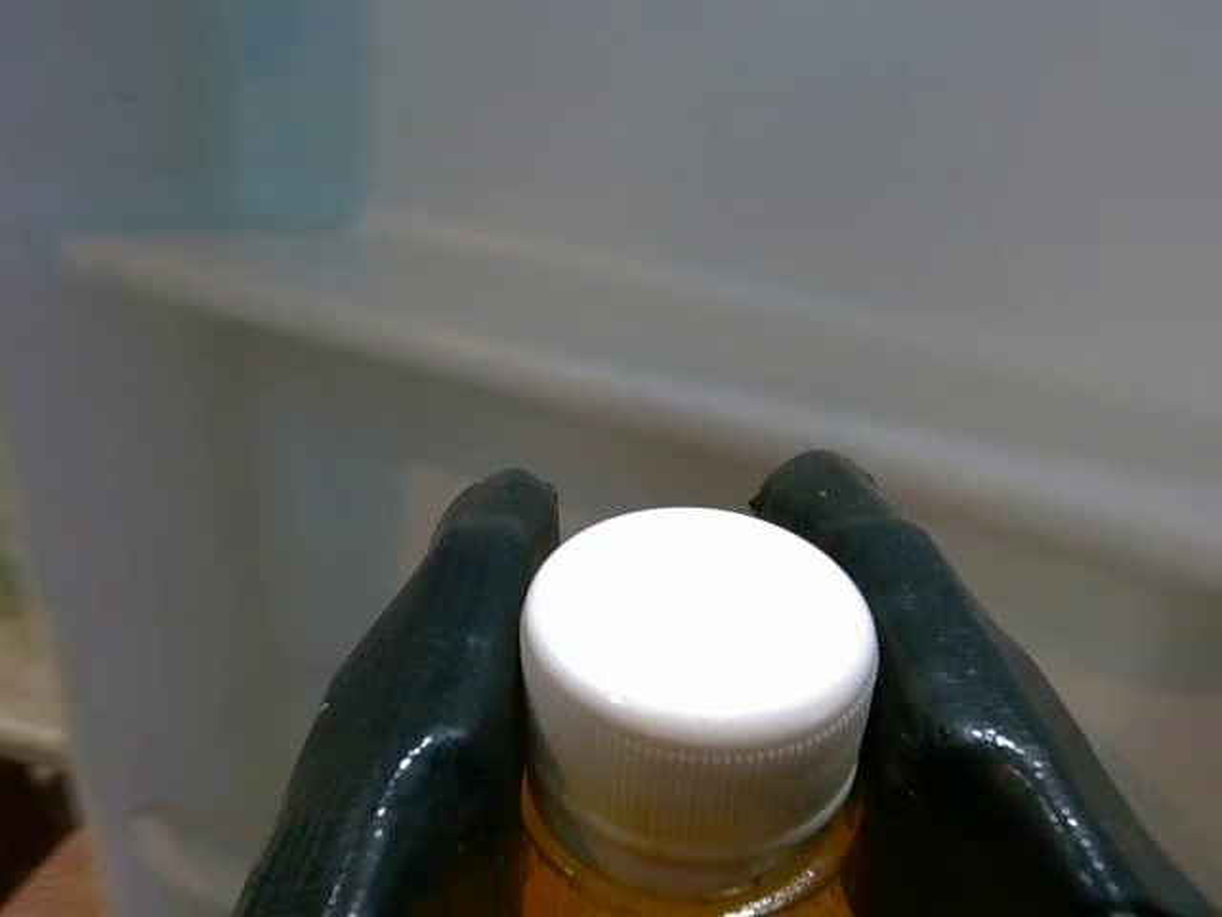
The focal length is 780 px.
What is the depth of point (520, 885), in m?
0.07
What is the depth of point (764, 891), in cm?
6.2
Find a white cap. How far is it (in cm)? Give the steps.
Position in the image: (701, 648)
Edge pixels: (529, 703), (867, 703)
Size in the image = 867 − 529 = 338 px
Real size ≈ 2.6 cm
Depth = focal length × real size / size in the image = 780 × 2.6 / 338 = 6.0 cm
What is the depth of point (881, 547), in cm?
7.3
